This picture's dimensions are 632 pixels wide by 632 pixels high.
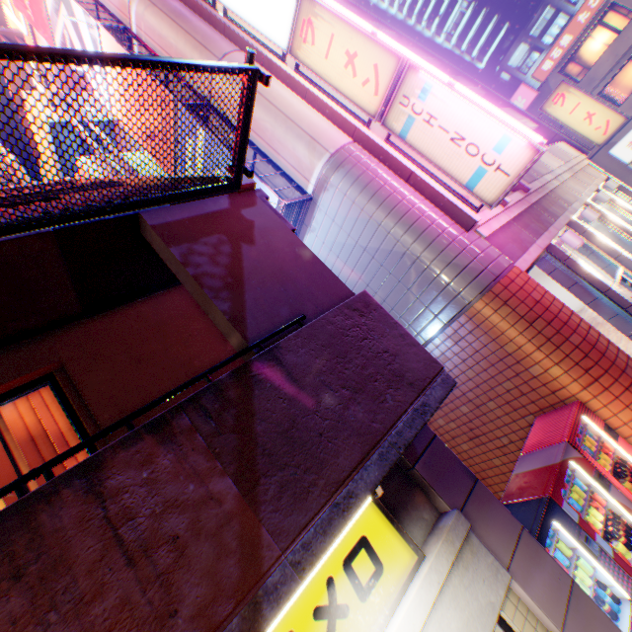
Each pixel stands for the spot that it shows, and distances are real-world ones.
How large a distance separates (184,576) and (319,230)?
7.62 metres

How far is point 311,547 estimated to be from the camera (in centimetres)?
179

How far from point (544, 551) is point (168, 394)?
3.90 m

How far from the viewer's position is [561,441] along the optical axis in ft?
16.5

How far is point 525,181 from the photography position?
380 inches

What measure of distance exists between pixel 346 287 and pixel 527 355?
4636mm

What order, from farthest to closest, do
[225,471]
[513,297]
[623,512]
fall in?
[513,297]
[623,512]
[225,471]

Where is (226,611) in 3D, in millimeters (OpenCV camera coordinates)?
(-426, 1410, 1507)

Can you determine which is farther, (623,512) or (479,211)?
(479,211)

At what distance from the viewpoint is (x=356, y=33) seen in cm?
728

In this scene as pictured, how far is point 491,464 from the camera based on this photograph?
7551 mm

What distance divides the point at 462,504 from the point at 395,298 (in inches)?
193

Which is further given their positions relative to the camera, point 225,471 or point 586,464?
point 586,464

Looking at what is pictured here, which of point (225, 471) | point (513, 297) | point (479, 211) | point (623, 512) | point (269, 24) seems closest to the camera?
point (225, 471)

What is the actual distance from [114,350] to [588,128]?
20728mm

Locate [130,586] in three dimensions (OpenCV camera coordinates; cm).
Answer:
(-85, 124, 146)

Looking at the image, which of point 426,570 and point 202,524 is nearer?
point 202,524

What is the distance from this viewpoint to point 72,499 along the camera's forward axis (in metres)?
1.57

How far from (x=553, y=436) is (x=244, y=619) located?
570 cm

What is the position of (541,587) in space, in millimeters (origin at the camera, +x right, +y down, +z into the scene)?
(2109, 2533, 2953)

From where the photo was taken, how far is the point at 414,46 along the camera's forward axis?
59.5 feet

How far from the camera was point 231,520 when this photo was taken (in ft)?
5.65

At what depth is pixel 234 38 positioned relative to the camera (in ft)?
28.6
